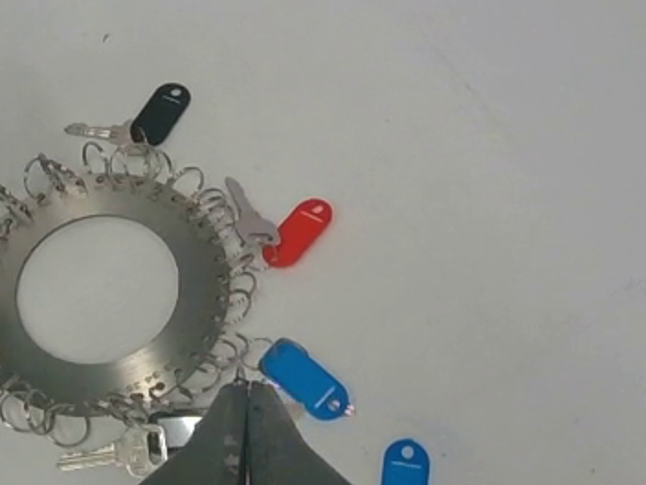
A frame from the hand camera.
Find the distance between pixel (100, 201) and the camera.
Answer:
It's roughly 0.392 m from the lens.
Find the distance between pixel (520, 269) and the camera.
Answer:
It's roughly 0.398 m from the lens.
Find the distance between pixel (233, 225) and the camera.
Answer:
It's roughly 0.393 m from the lens.
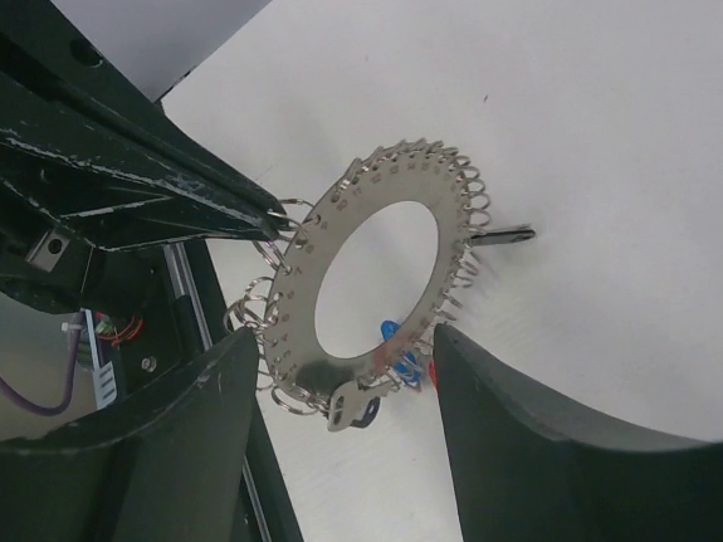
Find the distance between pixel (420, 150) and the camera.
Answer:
It's roughly 0.201 m from the lens.
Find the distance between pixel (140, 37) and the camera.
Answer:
It's roughly 0.594 m from the lens.
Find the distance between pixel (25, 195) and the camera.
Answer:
It's roughly 0.164 m from the lens.
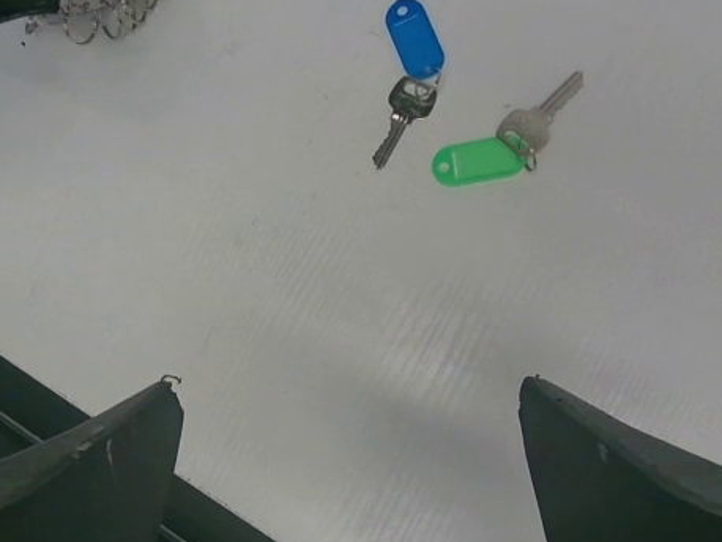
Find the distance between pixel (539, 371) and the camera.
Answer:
It's roughly 0.301 m from the lens.
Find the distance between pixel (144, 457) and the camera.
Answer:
It's roughly 0.119 m from the lens.
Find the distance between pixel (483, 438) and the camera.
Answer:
It's roughly 0.301 m from the lens.
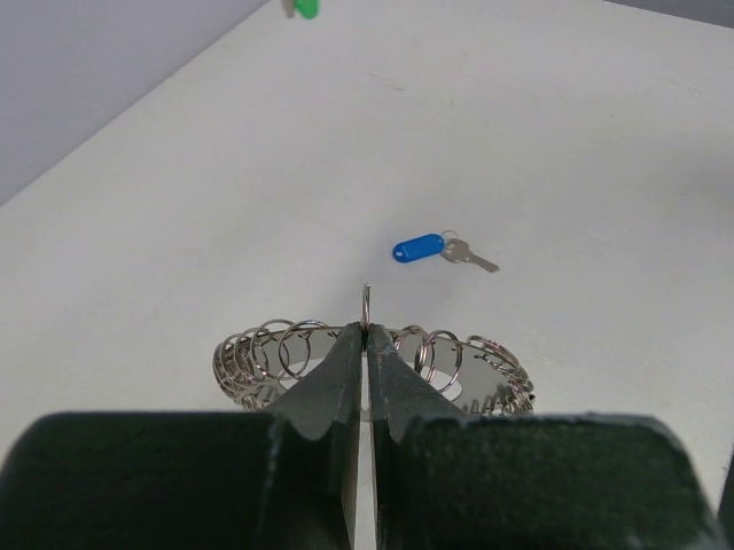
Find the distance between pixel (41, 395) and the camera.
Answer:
It's roughly 0.371 m from the lens.
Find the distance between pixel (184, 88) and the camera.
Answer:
It's roughly 0.580 m from the lens.
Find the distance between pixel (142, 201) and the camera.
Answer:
It's roughly 0.481 m from the lens.
